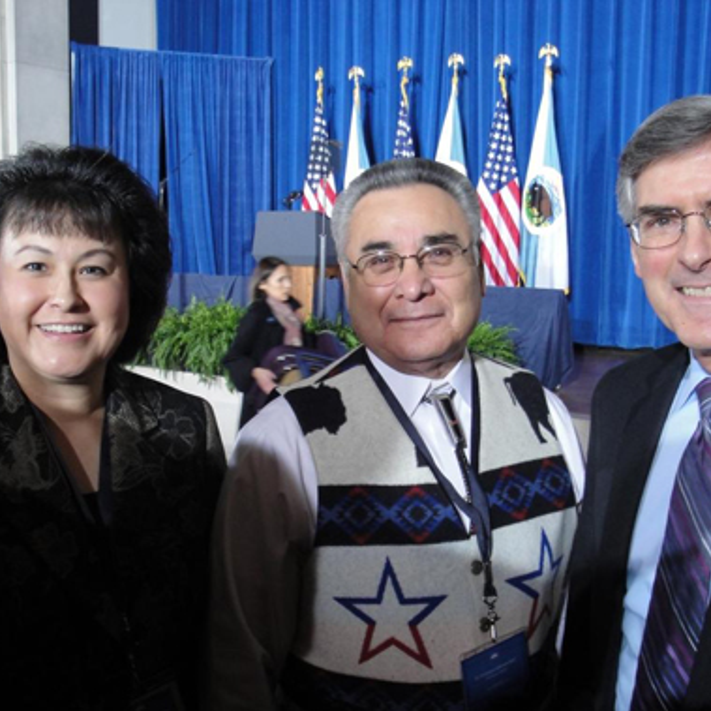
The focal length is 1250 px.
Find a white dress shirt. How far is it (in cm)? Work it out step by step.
Pixel: (287, 535)
Opposite edges: (205, 693), (468, 355)
Apparent size = √((468 − 205)² + (693 − 355)²) = 428 px
Physical size ≈ 45.6 cm
Distance = focal length × physical size / apparent size = 1250 × 45.6 / 428 = 133.2 cm
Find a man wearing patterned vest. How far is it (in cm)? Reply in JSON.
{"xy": [398, 494], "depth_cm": 135.8}
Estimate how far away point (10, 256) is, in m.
1.288
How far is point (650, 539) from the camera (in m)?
1.317
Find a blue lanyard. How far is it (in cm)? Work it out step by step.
Pixel: (443, 481)
Opposite edges: (364, 353), (496, 595)
Apparent size = √((496 − 364)² + (595 − 353)²) = 276 px
Physical size ≈ 30.0 cm
Distance = focal length × physical size / apparent size = 1250 × 30.0 / 276 = 135.9 cm
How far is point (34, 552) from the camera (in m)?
1.235
